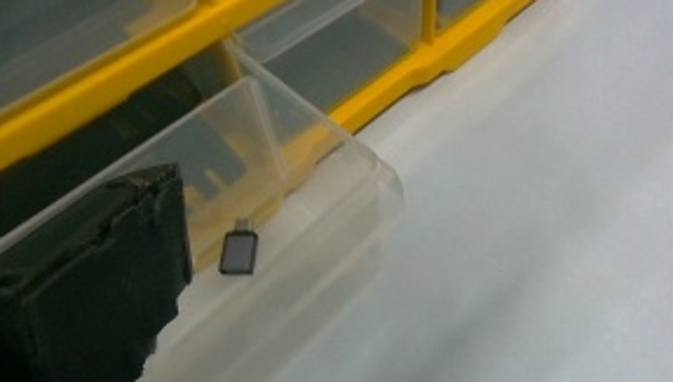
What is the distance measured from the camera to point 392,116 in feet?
0.999

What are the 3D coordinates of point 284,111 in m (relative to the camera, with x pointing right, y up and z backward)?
(-0.019, 0.030, -0.195)

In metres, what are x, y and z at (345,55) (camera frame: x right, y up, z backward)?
(0.005, 0.069, -0.256)

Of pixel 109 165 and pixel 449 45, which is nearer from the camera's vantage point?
pixel 109 165

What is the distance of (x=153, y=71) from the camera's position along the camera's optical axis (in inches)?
7.23

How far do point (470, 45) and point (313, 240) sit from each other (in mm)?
215

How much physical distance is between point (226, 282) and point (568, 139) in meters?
0.201

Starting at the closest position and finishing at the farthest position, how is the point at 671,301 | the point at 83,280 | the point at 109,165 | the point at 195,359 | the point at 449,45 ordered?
the point at 83,280 → the point at 195,359 → the point at 109,165 → the point at 671,301 → the point at 449,45

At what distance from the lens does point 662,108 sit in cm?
28.3

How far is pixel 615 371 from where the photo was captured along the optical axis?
0.693ft

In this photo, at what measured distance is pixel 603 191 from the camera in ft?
0.850

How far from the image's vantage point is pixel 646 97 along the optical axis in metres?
0.290

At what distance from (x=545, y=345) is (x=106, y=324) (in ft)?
0.657

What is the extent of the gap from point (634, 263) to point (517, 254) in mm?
57

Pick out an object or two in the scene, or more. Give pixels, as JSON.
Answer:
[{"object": "clear plastic pull-out drawer", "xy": [282, 202]}]

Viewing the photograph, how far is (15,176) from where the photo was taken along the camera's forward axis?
177 mm

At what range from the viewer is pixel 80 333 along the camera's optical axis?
0.220 ft

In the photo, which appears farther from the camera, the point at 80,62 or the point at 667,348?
the point at 667,348
